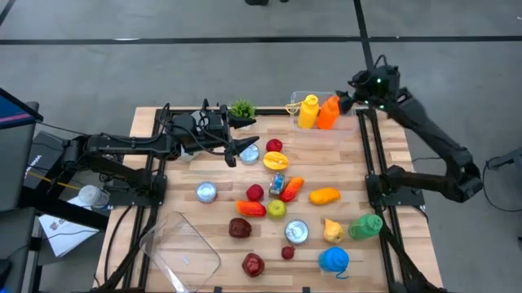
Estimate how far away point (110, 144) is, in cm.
67.2
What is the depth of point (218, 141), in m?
0.701
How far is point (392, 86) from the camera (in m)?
0.723
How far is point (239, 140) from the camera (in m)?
0.704
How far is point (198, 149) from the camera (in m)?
0.724
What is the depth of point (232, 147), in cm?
69.0
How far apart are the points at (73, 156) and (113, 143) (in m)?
0.110
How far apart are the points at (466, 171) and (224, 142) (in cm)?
65.3
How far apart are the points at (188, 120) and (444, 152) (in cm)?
65.4
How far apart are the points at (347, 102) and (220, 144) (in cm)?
42.7
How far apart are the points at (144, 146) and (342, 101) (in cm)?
60.5
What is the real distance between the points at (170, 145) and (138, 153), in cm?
8.8
